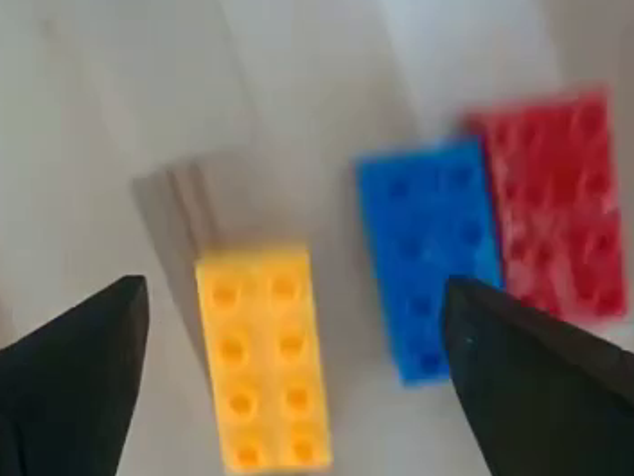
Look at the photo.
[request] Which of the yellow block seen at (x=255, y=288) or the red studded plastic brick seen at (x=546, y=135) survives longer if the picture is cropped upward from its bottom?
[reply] the red studded plastic brick
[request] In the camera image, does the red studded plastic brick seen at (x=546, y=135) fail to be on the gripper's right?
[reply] no
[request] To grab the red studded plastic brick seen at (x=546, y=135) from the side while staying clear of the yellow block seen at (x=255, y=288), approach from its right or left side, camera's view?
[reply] right
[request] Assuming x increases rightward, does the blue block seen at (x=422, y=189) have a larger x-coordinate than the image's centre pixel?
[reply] yes
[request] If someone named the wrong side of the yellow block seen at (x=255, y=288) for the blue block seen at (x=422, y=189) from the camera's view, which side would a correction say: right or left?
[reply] right
